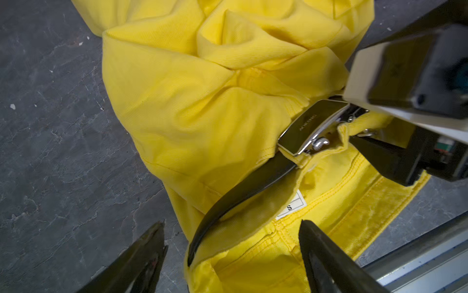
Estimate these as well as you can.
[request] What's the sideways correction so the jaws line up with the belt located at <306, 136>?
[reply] 6.1 cm right
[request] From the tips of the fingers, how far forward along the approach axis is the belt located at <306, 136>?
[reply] 6.2 cm
